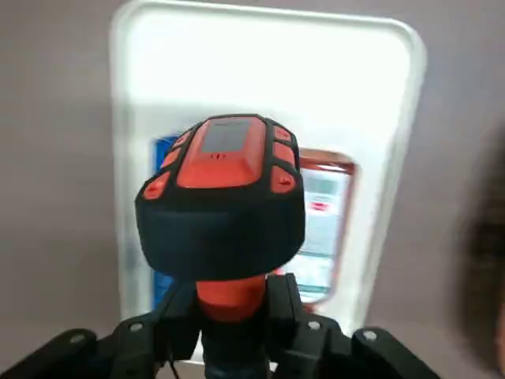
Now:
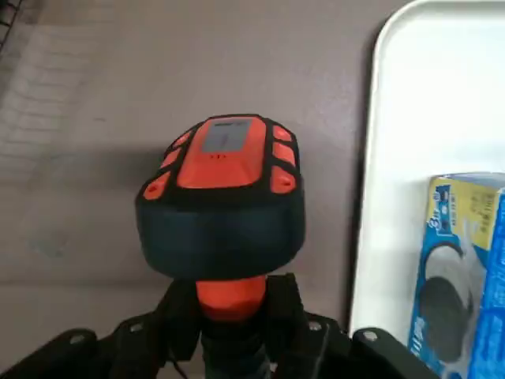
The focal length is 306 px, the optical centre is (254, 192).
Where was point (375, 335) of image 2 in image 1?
on the gripper
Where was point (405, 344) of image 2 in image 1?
hidden
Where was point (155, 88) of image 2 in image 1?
out of view
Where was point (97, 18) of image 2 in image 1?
out of view
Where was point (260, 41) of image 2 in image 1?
[17, 17]
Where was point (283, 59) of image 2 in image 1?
[37, 33]
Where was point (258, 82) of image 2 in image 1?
[21, 51]
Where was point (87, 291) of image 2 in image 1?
out of view
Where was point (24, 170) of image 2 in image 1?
out of view
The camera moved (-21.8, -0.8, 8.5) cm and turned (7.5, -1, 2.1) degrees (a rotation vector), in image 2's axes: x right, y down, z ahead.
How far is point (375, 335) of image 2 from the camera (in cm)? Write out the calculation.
In image 1: it moves with the camera, so can't triangulate
Depth by eye ≈ 9.4 cm
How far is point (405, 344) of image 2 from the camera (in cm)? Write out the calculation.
In image 1: hidden, so can't triangulate
Depth by eye ≈ 23.5 cm
